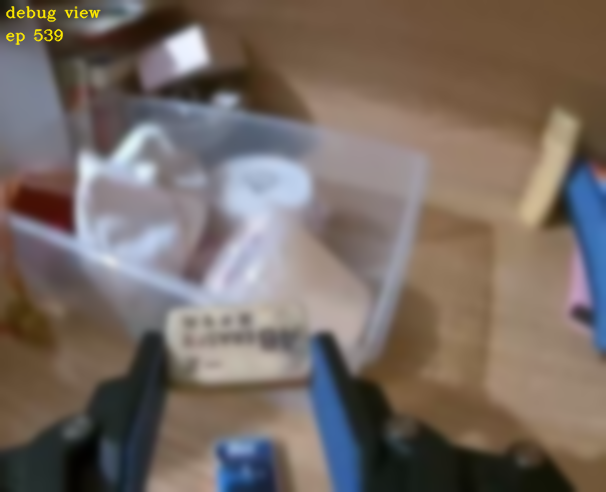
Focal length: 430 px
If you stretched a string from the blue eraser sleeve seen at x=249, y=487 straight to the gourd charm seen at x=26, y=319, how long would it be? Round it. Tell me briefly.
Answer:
It's about 16 cm.
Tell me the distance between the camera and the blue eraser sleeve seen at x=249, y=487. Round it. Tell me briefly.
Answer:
Close to 17 cm.
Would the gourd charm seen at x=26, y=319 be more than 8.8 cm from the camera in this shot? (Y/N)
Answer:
Y
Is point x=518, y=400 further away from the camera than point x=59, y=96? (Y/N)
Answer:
N
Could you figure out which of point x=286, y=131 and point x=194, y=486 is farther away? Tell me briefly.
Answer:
Looks like point x=286, y=131.
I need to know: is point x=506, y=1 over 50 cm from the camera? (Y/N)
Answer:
N
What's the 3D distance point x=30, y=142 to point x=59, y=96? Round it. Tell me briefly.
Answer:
approx 10 cm
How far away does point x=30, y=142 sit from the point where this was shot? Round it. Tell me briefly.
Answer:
Roughly 25 cm from the viewpoint.
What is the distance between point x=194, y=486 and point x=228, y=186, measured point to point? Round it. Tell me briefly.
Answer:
Around 16 cm, point to point.
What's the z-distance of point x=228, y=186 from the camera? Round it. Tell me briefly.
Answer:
Somewhere near 25 cm.
